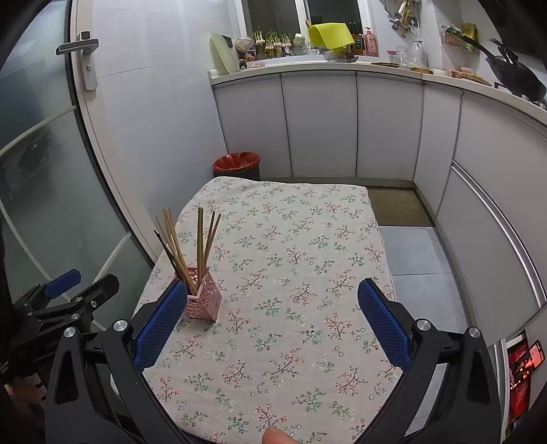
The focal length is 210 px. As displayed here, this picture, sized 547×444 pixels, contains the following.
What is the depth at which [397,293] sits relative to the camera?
2.265 ft

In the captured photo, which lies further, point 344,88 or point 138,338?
point 344,88

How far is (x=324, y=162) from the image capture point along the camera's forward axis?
119.9cm

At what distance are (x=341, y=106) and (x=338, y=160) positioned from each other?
0.326 metres

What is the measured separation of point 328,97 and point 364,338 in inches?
42.66

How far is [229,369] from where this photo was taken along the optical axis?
31.3 cm

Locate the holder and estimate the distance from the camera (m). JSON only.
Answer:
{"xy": [202, 301], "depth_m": 0.358}

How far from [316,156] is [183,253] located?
3.074 ft

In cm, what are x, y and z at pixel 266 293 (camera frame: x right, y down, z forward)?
(-1.5, 15.4, 44.3)

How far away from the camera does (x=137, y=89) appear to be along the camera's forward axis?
0.521 metres

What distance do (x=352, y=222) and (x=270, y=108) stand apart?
0.830 metres

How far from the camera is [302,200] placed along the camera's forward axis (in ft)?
2.242

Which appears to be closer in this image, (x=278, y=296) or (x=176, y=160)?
(x=278, y=296)

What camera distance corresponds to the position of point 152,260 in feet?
1.789

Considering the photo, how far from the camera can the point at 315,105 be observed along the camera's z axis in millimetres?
989

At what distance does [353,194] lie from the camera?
672 mm

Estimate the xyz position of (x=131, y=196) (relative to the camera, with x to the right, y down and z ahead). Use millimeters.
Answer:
(-373, -69, 461)

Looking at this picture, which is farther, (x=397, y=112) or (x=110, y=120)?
(x=397, y=112)
